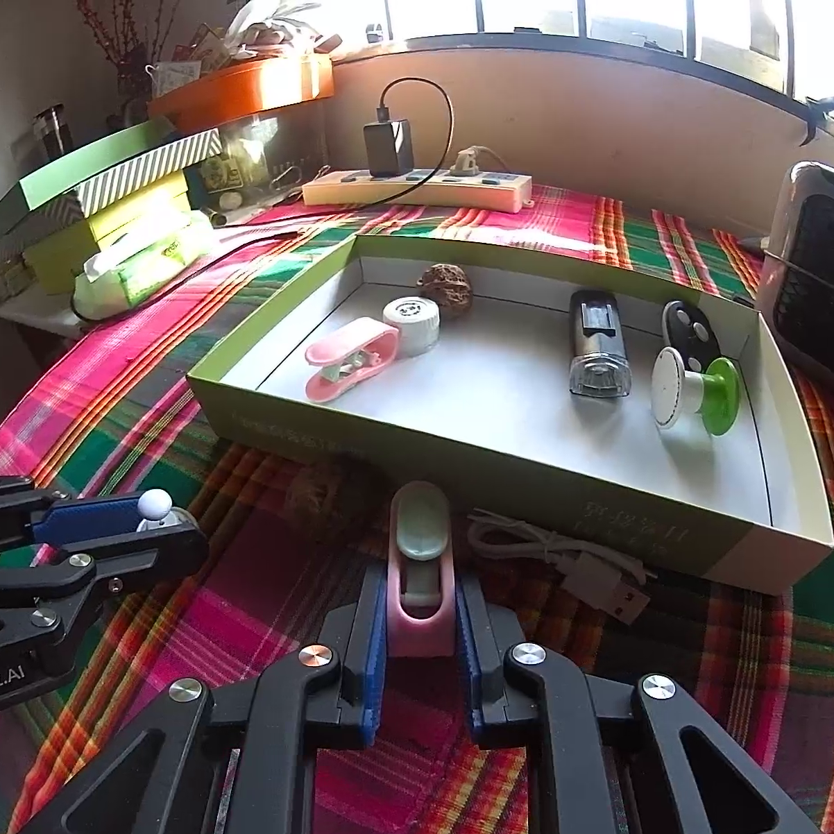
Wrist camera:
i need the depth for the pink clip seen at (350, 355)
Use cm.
17.8 cm
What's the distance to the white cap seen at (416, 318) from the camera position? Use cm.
19.0 cm
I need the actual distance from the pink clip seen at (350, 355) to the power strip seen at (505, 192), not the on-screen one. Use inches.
11.2 in
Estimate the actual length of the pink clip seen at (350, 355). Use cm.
4.5 cm
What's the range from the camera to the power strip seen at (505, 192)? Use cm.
33.5 cm
